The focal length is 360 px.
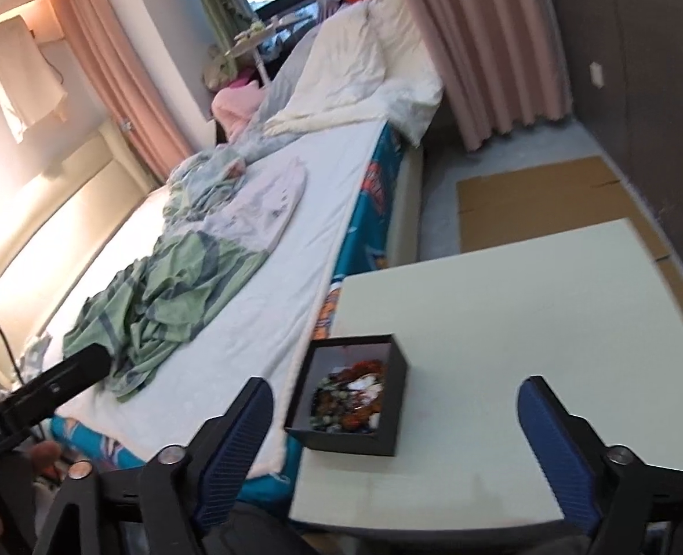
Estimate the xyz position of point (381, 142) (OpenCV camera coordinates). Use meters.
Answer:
(0.112, -0.405, 1.014)

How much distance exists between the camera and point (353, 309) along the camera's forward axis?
516 millimetres

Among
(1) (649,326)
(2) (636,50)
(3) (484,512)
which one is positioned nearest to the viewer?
(3) (484,512)

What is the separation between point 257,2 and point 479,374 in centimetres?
310.1

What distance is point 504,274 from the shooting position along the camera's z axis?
433mm

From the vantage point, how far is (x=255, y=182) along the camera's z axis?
118.8 centimetres

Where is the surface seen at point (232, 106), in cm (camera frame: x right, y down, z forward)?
(-63.9, -95.0, 179.3)

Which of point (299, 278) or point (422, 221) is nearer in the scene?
point (299, 278)

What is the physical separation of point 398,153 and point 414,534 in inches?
45.86

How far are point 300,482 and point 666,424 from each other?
0.382 metres

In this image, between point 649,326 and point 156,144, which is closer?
point 649,326

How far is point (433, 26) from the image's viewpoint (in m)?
1.213

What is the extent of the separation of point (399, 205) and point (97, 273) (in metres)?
1.551

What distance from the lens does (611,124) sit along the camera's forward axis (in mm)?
1005

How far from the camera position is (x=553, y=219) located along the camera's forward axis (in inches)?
42.18

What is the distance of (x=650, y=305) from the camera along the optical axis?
11.30 inches

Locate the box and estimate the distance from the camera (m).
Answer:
(350, 400), 0.377 m

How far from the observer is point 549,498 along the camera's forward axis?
0.223 m
